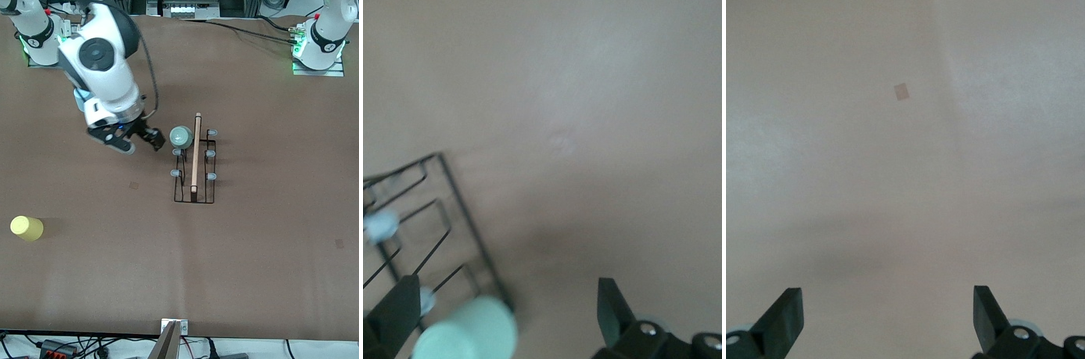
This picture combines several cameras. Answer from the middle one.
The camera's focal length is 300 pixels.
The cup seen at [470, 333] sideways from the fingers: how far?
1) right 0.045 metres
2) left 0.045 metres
2)

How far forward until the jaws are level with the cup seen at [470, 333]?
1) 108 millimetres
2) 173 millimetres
1)

